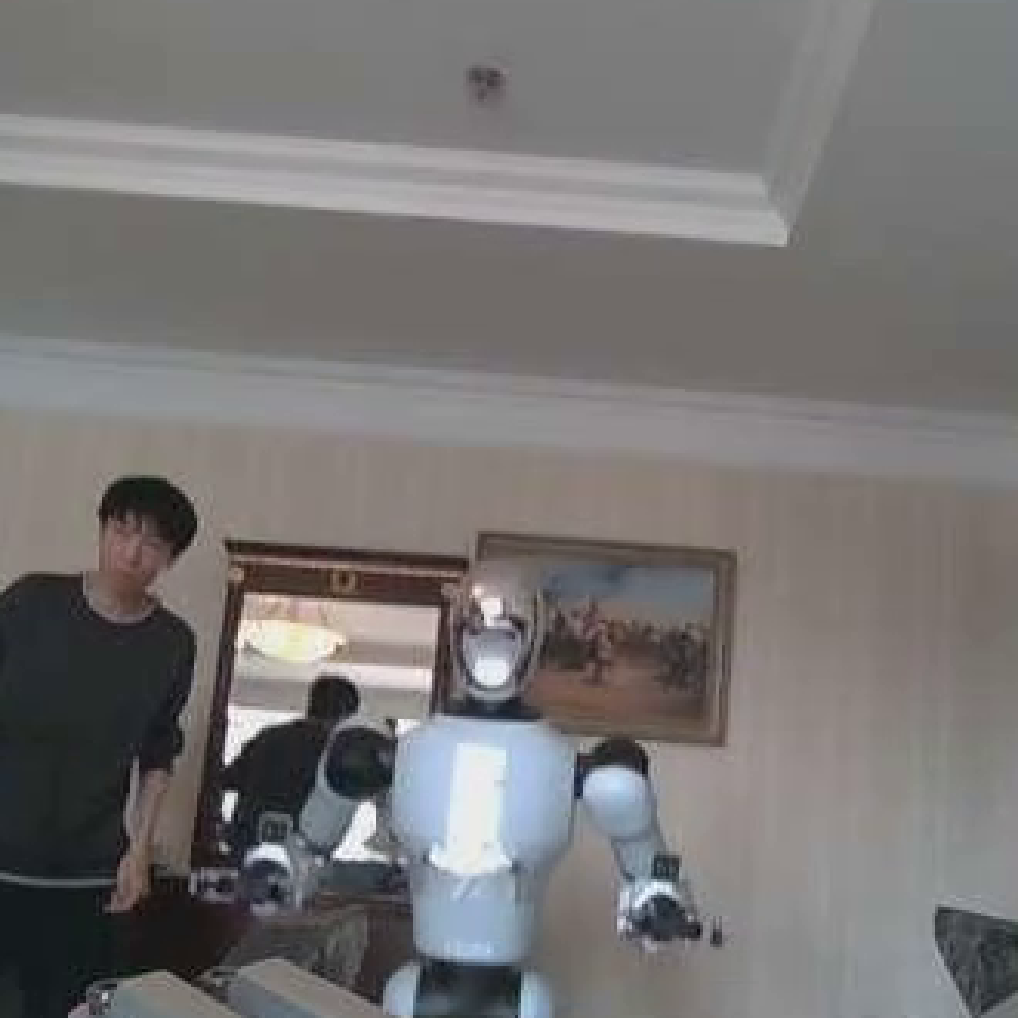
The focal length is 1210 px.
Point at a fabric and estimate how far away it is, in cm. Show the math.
Position in the image: (87, 692)
Edges: (38, 877), (83, 597)
Span in pixels = sqrt((83 - 38)^2 + (877 - 597)^2) = 284 px
True span ≈ 54.0 cm
Depth = focal length * true span / span in pixels = 1210 * 54.0 / 284 = 230.1 cm
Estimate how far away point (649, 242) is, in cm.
299.1
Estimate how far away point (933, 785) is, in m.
3.71
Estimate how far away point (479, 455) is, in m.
3.87
